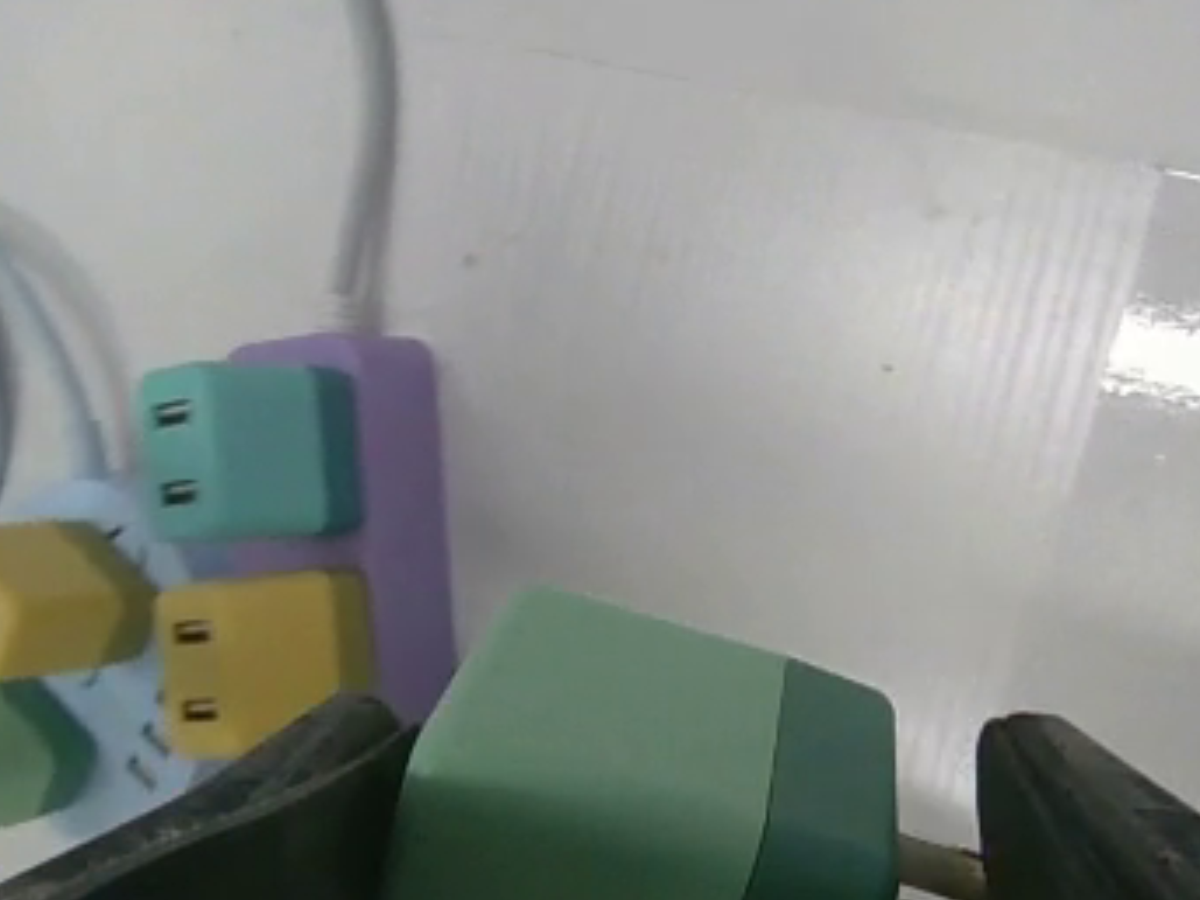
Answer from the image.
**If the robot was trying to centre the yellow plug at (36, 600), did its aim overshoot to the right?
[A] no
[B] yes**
B

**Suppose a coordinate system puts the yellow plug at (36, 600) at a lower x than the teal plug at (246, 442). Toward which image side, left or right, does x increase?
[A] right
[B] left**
A

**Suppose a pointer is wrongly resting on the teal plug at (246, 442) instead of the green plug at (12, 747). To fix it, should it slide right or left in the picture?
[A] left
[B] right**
A

